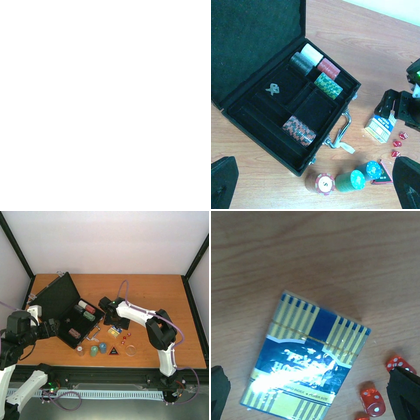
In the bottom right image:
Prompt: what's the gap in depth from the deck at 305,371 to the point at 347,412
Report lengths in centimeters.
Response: About 4.0 cm

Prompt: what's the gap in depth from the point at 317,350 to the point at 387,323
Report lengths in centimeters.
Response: About 2.4 cm

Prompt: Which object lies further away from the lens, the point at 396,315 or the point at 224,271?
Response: The point at 396,315

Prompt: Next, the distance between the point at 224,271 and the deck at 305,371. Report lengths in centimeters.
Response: About 9.1 cm

